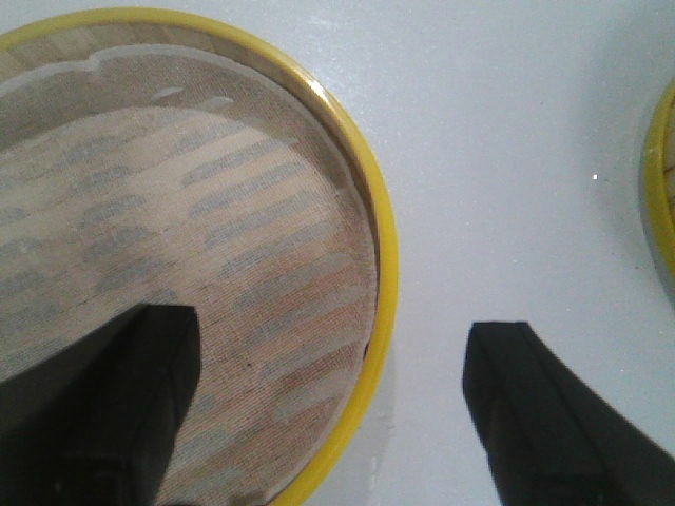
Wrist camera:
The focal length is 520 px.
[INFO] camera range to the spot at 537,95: 279 mm
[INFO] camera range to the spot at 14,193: 248 mm
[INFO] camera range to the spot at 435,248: 257 mm
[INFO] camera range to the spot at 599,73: 282 mm
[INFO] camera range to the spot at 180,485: 202 mm
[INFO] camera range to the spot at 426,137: 273 mm
